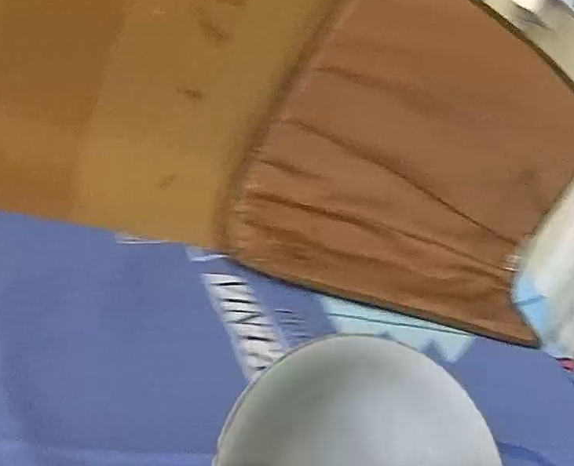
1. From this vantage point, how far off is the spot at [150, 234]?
Roughly 483 mm
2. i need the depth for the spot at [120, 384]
Roughly 281 mm
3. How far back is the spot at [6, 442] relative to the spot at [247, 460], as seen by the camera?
Roughly 81 mm
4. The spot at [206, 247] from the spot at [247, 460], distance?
Roughly 371 mm
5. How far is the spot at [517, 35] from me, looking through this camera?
Roughly 523 mm
